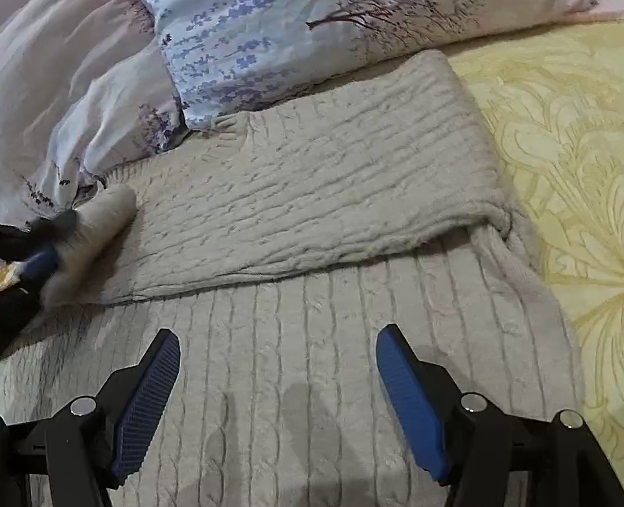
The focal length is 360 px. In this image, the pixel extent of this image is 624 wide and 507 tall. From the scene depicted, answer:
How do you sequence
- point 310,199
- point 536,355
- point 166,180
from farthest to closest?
point 166,180 → point 310,199 → point 536,355

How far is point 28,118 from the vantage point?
0.289 metres

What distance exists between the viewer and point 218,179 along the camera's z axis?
25.7 cm

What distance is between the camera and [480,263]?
0.139m

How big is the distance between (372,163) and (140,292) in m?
0.170

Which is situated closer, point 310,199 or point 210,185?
point 310,199

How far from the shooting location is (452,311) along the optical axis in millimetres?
135

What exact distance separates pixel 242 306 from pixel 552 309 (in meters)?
0.145

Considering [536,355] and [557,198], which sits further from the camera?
[557,198]

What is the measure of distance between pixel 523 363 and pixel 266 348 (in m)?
0.111

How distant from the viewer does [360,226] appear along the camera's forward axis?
0.550 ft

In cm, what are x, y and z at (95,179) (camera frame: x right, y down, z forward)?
(-24.6, -8.4, 35.2)

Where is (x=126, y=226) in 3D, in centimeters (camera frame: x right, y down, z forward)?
(-15.8, -2.2, 27.8)

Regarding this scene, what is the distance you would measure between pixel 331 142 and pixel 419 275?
106 millimetres

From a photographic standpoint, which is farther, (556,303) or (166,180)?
(166,180)

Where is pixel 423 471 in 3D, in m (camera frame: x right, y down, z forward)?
(0.040, 0.075, 0.105)

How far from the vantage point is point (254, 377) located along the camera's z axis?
157 mm

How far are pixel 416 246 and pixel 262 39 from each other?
20.0 cm

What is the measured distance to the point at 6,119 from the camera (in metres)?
0.276

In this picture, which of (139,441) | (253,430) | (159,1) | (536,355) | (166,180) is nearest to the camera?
(139,441)

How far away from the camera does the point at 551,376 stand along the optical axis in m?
0.101

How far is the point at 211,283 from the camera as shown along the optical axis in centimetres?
20.1

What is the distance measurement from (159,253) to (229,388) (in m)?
0.124
